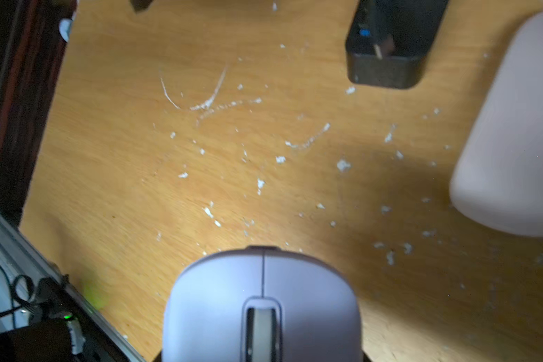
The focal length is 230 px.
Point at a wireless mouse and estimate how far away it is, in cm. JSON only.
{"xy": [516, 185], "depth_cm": 12.5}
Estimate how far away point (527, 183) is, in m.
0.123
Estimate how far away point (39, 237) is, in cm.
36.2
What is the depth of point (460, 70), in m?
0.146
